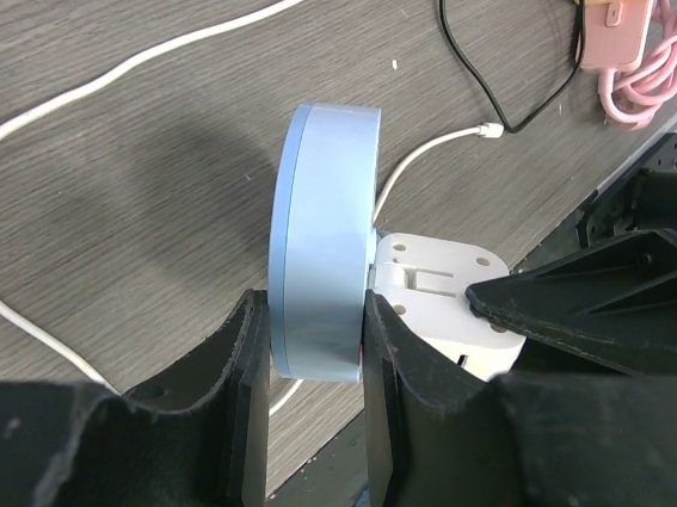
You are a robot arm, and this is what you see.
Of pixel column 338, row 439 and pixel column 411, row 333, the one nearer the lens is pixel column 411, row 333.
Pixel column 529, row 223 lies at roughly 39 cm from the camera.
The picture puts pixel column 472, row 165 at a depth of 33 cm.
Of pixel column 284, row 260 and pixel column 13, row 155, the more remote from the camera is pixel column 13, row 155.
Taking depth into account, pixel column 472, row 165 and pixel column 338, row 439 are 21 cm apart.
